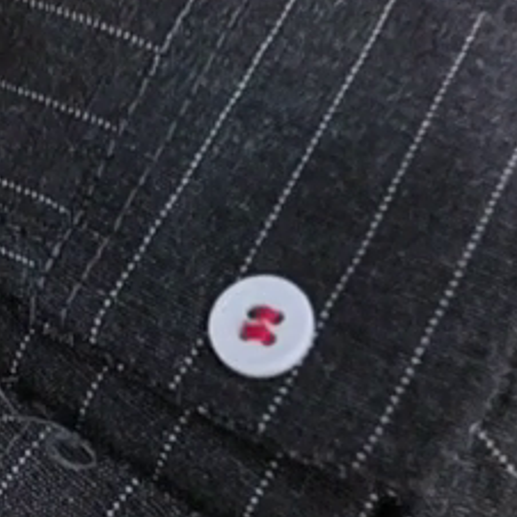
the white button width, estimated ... 1.3 cm.
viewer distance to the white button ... 10.4 cm.
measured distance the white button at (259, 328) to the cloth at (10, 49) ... 5.1 cm.
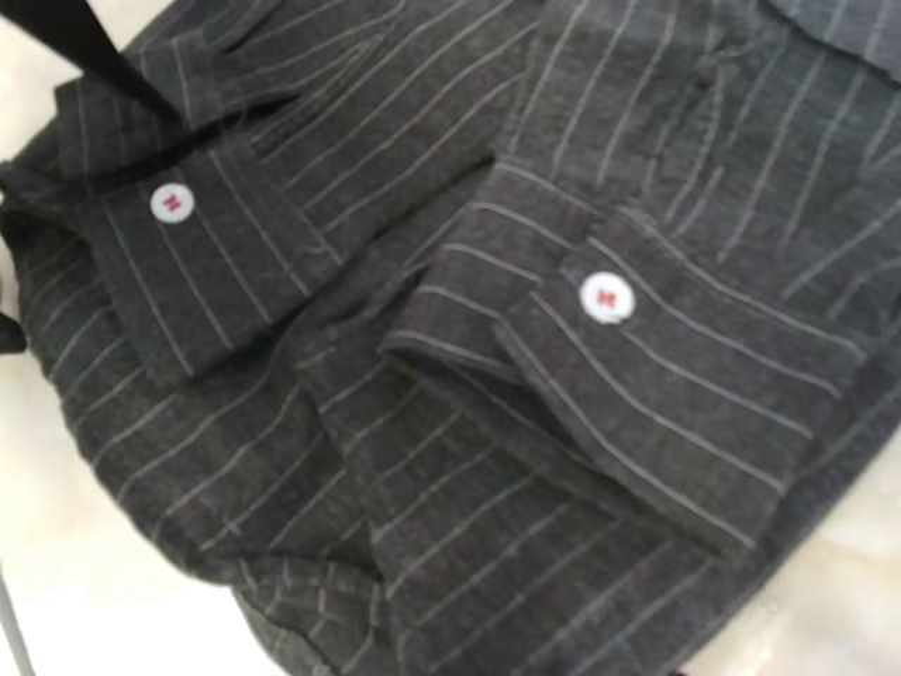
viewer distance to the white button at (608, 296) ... 15.1 cm.
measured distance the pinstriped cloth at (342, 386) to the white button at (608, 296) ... 6.3 cm.
